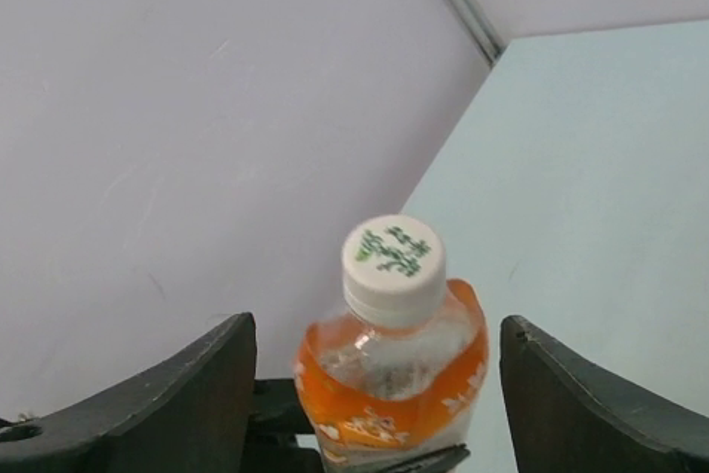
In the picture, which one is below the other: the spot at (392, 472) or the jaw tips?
In the picture, the spot at (392, 472) is below the jaw tips.
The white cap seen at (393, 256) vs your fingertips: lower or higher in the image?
In the image, the white cap seen at (393, 256) appears higher than the fingertips.
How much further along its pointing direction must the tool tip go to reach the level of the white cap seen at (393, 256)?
Roughly 0.022 meters ahead of the tips.
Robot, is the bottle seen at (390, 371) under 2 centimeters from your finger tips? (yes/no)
No.
